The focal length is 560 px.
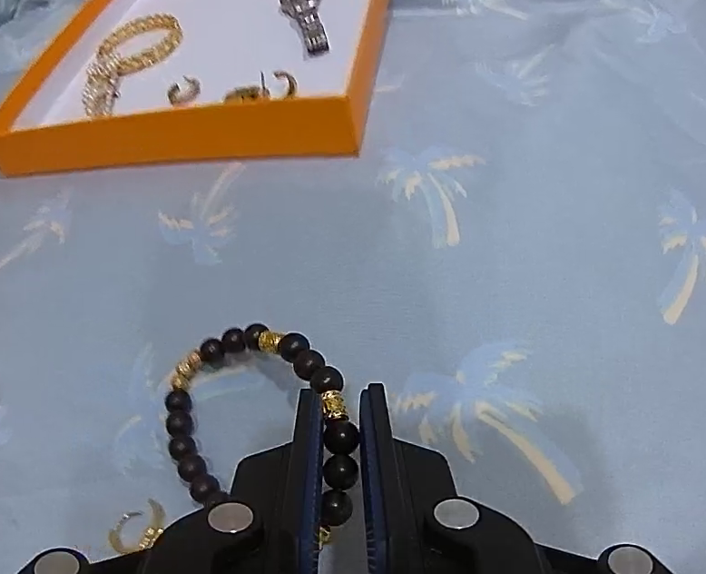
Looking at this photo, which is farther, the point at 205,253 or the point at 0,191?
the point at 0,191

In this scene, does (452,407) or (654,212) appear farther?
(654,212)

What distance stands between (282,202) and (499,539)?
0.17 m

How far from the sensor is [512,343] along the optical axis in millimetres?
158

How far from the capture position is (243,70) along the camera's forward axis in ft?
0.91

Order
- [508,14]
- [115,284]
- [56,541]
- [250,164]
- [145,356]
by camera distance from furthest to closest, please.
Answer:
[508,14] → [250,164] → [115,284] → [145,356] → [56,541]

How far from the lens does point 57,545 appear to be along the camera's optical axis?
0.13 m

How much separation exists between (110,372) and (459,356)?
111mm

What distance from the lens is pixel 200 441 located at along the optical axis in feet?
0.50

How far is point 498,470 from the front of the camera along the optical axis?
0.14m

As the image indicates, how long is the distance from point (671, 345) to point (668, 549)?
0.202ft

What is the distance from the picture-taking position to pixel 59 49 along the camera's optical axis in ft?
0.99

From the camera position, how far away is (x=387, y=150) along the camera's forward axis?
22.5 centimetres

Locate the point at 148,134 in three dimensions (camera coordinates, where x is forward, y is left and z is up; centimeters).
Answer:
(23.1, 9.0, 6.7)

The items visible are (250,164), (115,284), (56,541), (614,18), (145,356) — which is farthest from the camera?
(614,18)

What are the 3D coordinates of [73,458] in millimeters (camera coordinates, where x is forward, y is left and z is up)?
(152, 86, -53)

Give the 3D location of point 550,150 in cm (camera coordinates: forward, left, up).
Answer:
(20.8, -7.8, 5.3)

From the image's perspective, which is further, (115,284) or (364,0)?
(364,0)

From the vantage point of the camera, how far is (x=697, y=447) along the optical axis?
126mm

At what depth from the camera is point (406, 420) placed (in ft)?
0.49

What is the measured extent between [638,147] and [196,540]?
0.693 ft

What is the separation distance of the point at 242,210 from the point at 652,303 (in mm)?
152

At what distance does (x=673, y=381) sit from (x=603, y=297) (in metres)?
0.04
